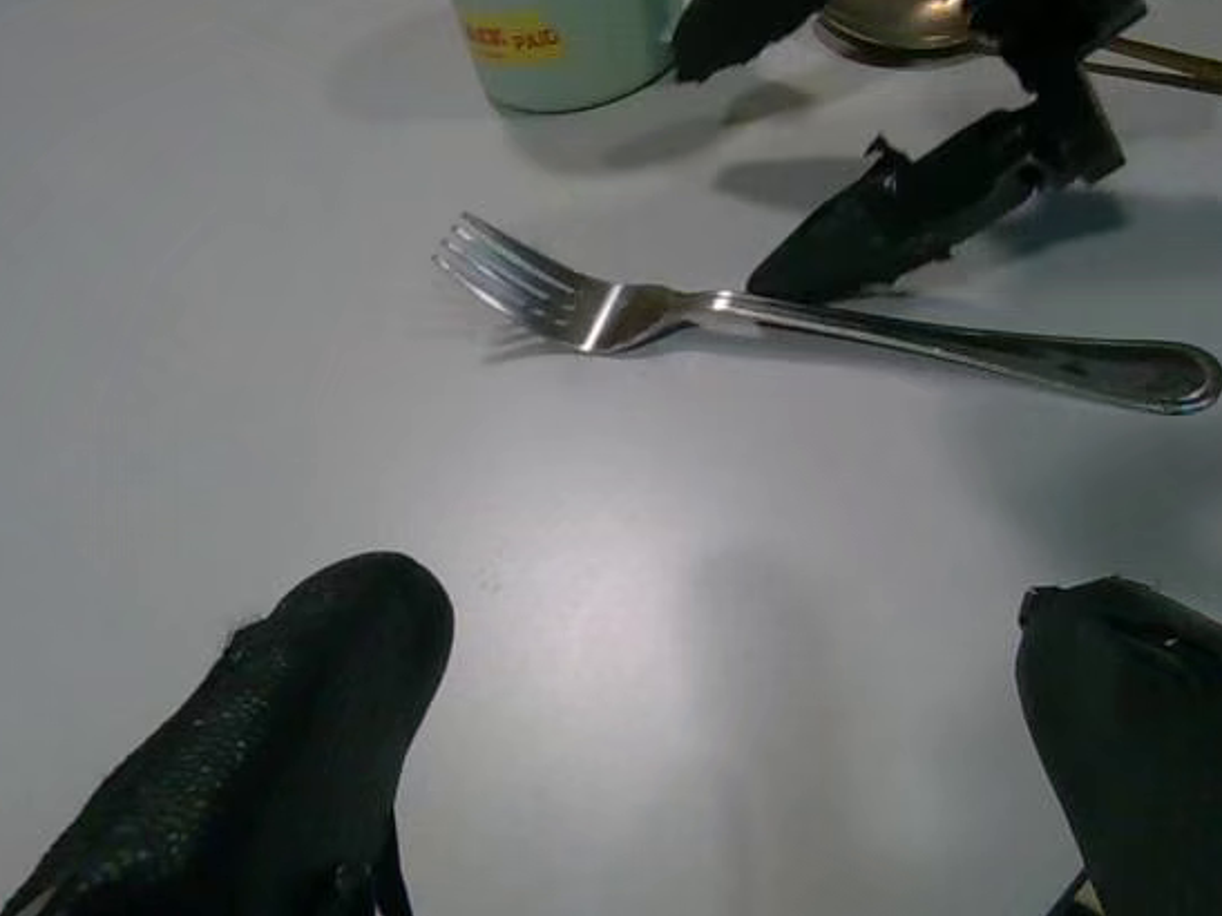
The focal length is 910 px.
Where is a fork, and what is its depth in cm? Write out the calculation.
Position in the image: (825, 322)
Edges: (440, 268), (1208, 406)
Apparent size = √((1208 − 440)² + (406 − 268)²) = 780 px
Actual size ≈ 20.3 cm
Depth = focal length × actual size ÷ apparent size = 910 × 20.3 ÷ 780 = 23.7 cm
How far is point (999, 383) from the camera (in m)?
0.212
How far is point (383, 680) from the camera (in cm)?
8.2
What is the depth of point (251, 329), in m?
0.269
